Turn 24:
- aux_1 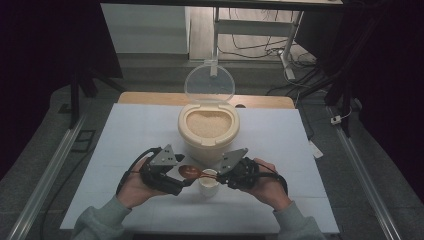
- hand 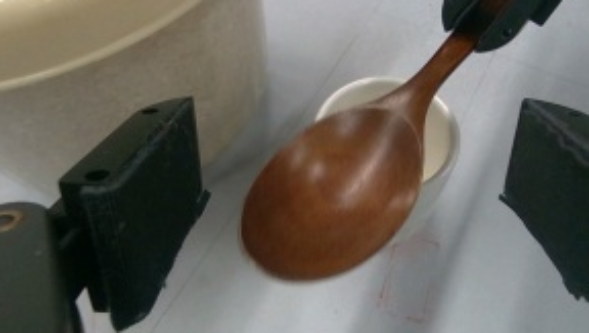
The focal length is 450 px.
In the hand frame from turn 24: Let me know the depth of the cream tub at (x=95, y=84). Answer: 16.4 cm
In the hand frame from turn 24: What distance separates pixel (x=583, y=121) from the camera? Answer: 8.7 cm
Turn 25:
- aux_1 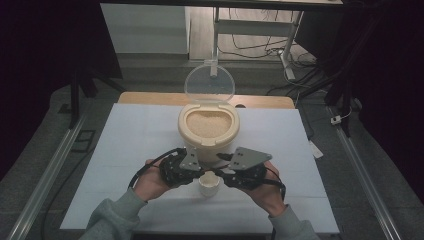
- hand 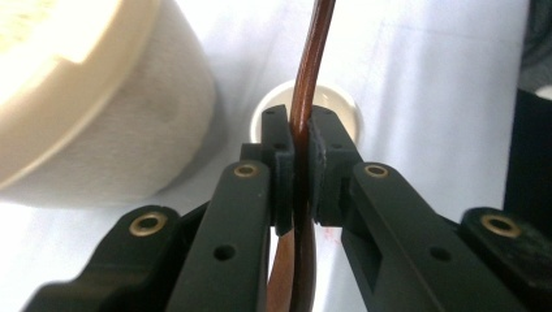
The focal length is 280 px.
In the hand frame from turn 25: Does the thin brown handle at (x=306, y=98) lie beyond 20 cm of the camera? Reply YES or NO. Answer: NO
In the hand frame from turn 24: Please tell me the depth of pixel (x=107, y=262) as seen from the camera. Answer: 7.8 cm
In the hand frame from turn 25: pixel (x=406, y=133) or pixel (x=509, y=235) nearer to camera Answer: Pixel (x=509, y=235)
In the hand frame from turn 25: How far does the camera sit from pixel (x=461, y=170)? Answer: 20.3 cm
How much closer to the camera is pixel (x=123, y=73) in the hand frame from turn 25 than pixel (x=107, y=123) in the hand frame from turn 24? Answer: 7.0 cm
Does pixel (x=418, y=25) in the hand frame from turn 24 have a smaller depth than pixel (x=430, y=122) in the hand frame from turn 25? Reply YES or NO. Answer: NO
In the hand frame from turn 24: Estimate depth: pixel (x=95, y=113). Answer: 17.5 cm
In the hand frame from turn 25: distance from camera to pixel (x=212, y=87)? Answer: 23.4 cm
